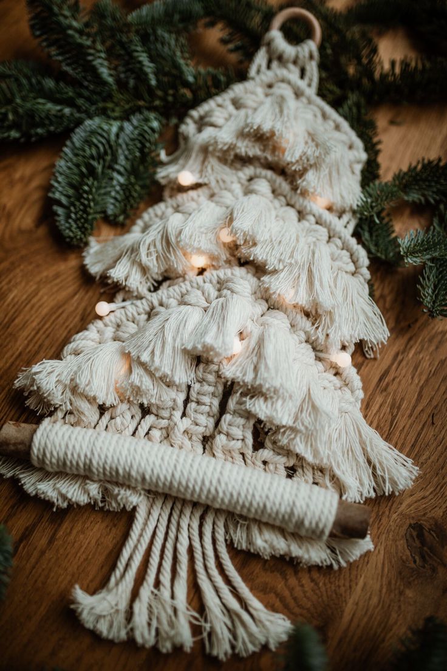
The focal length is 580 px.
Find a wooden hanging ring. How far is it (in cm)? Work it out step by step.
Location: (298, 15)
Endpoints: (276, 14), (320, 29)
Apparent size = √((320 - 276)² + (29 - 14)²) = 46 px
True size ≈ 4.2 cm
Depth = focal length · true size / apparent size = 580 · 4.2 / 46 = 53.0 cm
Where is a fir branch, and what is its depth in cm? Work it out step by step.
Location: (103, 172)
Endpoints: (60, 230), (147, 112)
Apparent size = √((147 - 60)² + (230 - 112)²) = 147 px
True size ≈ 12.6 cm
Depth = focal length · true size / apparent size = 580 · 12.6 / 147 = 49.7 cm
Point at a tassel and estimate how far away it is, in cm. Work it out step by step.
Location: (211, 597)
Endpoints: (194, 505), (222, 659)
Apparent size = √((222 - 194)² + (659 - 505)²) = 157 px
True size ≈ 10.7 cm
Depth = focal length · true size / apparent size = 580 · 10.7 / 157 = 39.5 cm
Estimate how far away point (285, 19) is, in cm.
52.3
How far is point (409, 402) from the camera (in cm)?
47.1
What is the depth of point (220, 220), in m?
0.47
